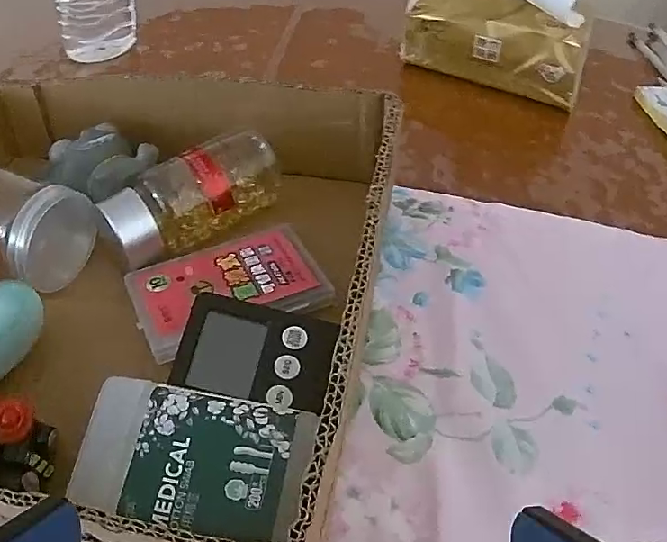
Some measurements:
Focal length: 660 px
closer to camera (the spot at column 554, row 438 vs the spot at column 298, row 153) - The spot at column 554, row 438.
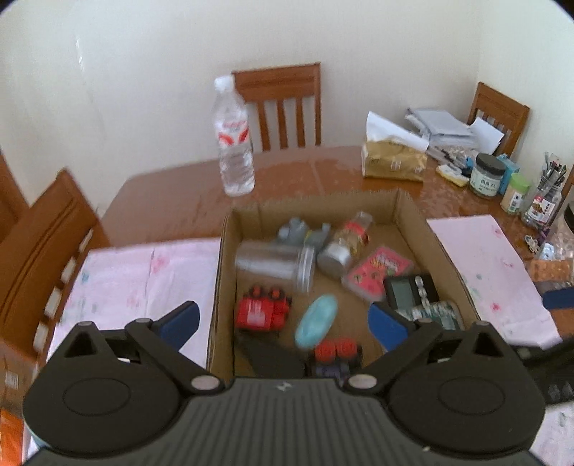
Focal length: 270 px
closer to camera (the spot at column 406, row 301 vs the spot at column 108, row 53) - The spot at column 406, row 301.
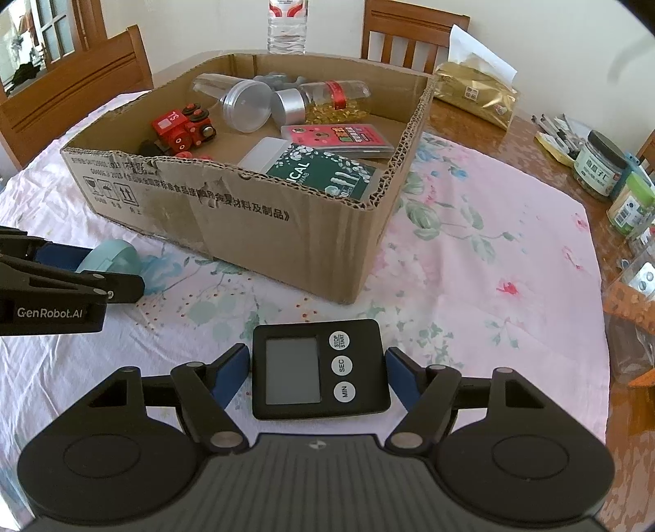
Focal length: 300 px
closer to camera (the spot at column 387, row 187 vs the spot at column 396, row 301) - The spot at column 387, row 187.
